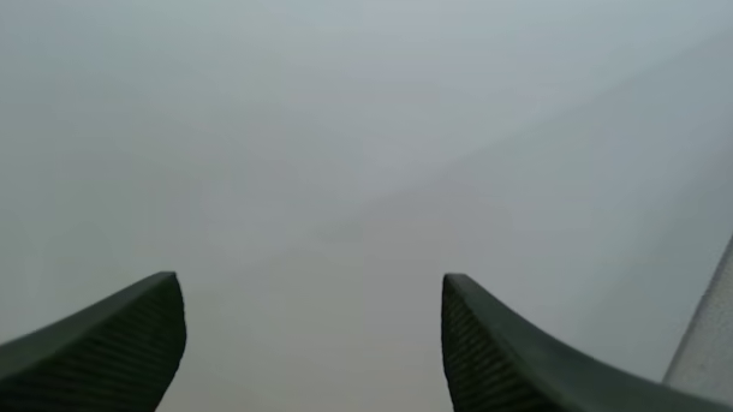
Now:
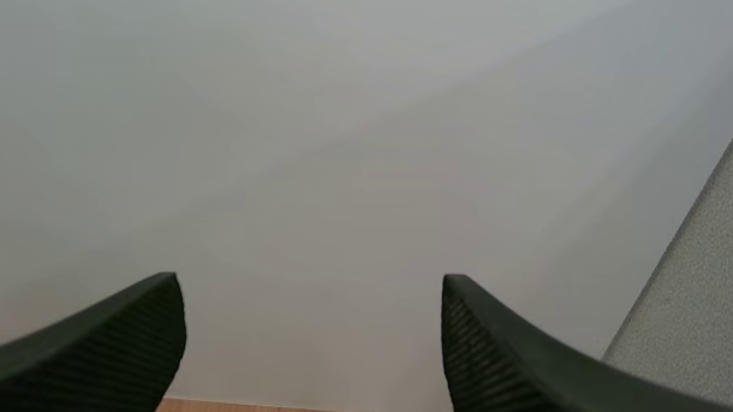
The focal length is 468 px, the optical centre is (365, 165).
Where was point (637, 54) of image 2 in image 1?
[643, 124]
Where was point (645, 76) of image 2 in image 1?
[653, 144]
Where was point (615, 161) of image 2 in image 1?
[631, 227]
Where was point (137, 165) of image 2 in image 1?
[162, 242]
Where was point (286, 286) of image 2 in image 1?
[305, 360]
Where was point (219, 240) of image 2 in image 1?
[239, 315]
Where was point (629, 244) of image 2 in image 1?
[653, 310]
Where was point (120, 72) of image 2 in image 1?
[149, 155]
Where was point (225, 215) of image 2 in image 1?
[245, 289]
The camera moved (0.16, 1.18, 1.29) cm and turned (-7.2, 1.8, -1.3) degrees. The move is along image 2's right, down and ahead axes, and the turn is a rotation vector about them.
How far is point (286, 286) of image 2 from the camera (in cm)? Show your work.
In image 1: (305, 360)
Lens distortion: small
Without the rotation = (305, 360) rotated by (7.2, -1.8, 1.3) degrees = (289, 293)
Shift in y = 293 - 286 = 7 px, too small to triangulate
Estimated depth ~ 47.1 cm
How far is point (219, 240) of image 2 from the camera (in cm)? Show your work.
In image 1: (239, 315)
Lens distortion: small
Without the rotation = (239, 315) rotated by (7.2, -1.8, 1.3) degrees = (225, 250)
Shift in y = 250 - 240 = 10 px
Pixels from centre = 250 - 165 = 85 px
Depth = (focal length * move down - pixels from centre * move ahead) / shift = (468 * 1.18 - 85 * 1.29) / 10 = (552.24 - 109.65) / 10 = 442.59 / 10 = 44.3 cm
